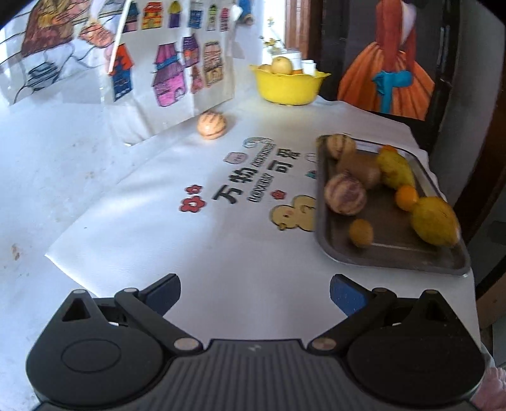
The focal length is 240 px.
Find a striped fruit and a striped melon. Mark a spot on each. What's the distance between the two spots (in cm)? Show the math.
Striped fruit: at (212, 125), depth ≈ 37.2 cm
Striped melon: at (345, 199), depth ≈ 23.1 cm
Gap across the image ≈ 21.7 cm
Depth gap = 37.2 − 23.1 = 14.1 cm
Distance = √(gap across the image² + depth gap²) = √(21.7² + 14.1²) = 25.9 cm
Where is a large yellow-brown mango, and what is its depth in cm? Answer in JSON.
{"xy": [436, 225], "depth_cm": 19.7}
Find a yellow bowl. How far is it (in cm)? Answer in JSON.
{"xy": [289, 85], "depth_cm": 49.7}
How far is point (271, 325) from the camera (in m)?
0.167
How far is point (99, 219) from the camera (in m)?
0.239
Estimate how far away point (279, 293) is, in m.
0.187
